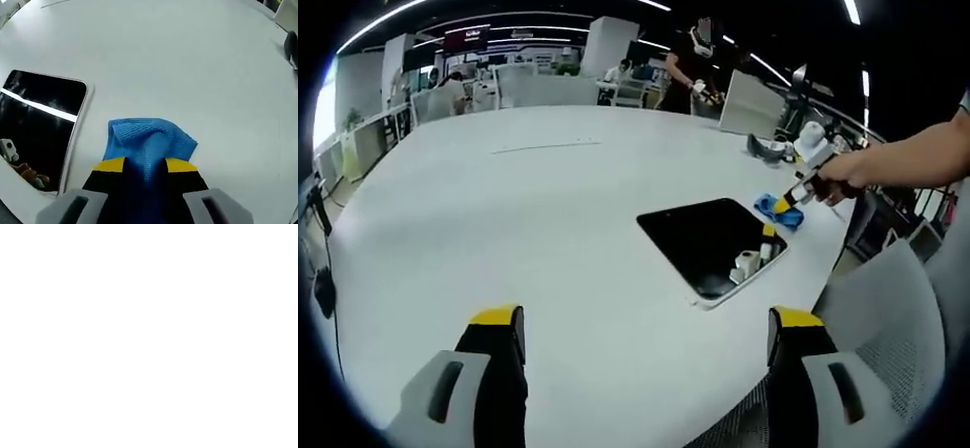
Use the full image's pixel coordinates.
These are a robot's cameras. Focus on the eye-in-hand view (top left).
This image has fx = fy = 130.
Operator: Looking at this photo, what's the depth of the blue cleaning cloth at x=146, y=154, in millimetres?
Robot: Looks like 102 mm.
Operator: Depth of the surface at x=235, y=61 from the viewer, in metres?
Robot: Depth: 0.195 m.
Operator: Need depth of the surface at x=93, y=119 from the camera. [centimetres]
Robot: It's about 14.4 cm away.
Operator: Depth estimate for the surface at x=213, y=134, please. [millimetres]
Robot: 149 mm, roughly.
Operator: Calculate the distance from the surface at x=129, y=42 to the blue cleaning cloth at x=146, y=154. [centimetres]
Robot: ~16.8 cm
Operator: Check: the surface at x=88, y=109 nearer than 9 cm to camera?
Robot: No.
